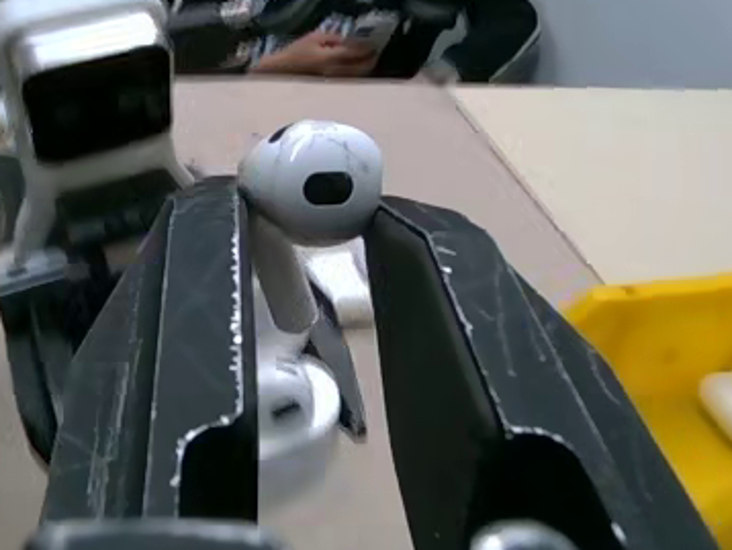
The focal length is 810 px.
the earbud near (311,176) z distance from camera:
93 mm.
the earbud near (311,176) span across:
17 mm.
